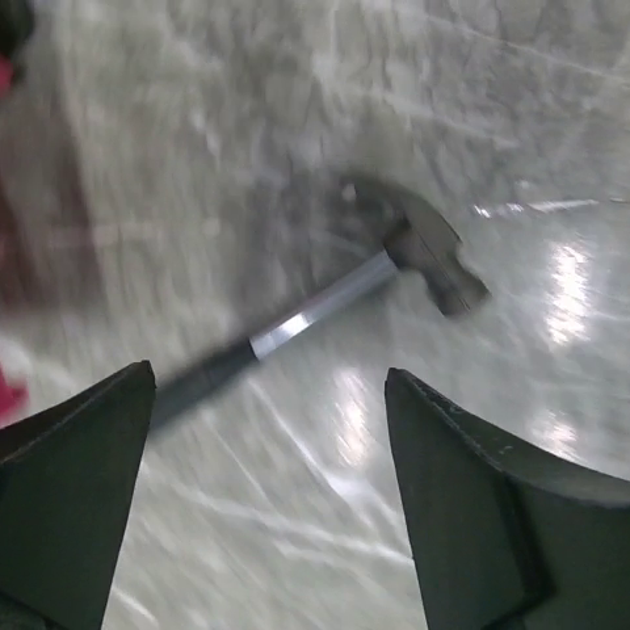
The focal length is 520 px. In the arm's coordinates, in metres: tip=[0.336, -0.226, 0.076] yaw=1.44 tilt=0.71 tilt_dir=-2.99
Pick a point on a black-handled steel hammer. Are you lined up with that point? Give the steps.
Black-handled steel hammer: at (324, 305)
Going straight down, the gripper lands at: (312, 331)
Error right in the image ≈ 0.006 m
Error up in the image ≈ 0.012 m
Image right, in the arm's axes = (cos(yaw), sin(yaw)) = (cos(1.44), sin(1.44)) = (0.130, 0.991)
Image up, in the arm's axes = (-sin(yaw), cos(yaw)) = (-0.991, 0.130)
Move = error right × image right + error up × image up = 0.006 × (0.130, 0.991) + 0.012 × (-0.991, 0.130) = (-0.011, 0.008) m
New position = tip + move = (0.336, -0.226) + (-0.011, 0.008) = (0.325, -0.218) m
Distance to move = √((-0.011)² + 0.008²) = 0.014 m
Lined up (within 0.02 m)? 0.014 < 0.02, so yes
